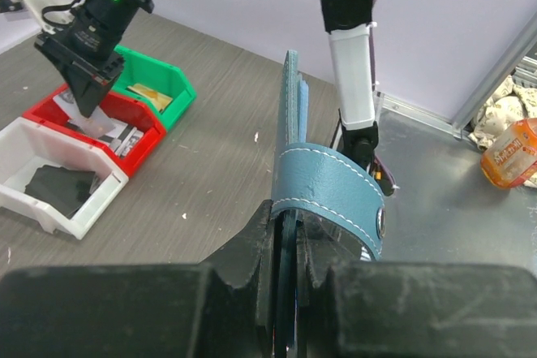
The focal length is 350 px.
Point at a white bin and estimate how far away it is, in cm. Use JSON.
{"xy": [27, 146], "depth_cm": 56.0}
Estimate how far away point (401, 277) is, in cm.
3.3
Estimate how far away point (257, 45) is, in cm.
92.8
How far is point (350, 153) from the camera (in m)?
0.64
